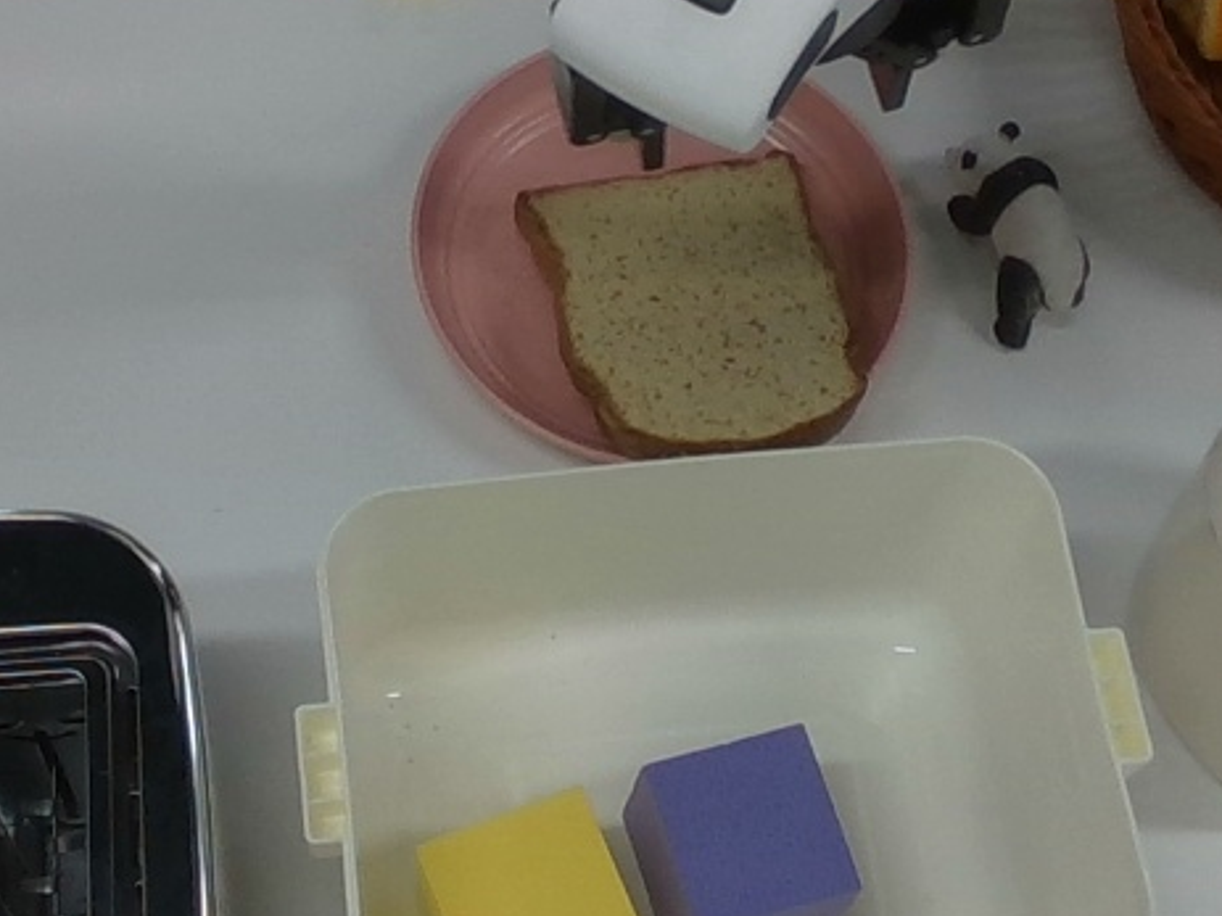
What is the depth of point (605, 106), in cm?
75.1
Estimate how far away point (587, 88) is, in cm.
73.3
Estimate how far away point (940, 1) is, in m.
0.769
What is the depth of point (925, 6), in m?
0.770
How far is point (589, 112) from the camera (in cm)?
75.0
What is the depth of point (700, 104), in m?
0.612
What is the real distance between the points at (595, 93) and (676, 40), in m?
0.128
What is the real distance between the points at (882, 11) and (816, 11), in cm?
8.0
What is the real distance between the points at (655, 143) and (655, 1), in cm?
18.1
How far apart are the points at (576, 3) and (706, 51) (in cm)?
3.7
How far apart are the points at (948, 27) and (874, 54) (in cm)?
3.6
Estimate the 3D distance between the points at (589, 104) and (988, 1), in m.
0.129
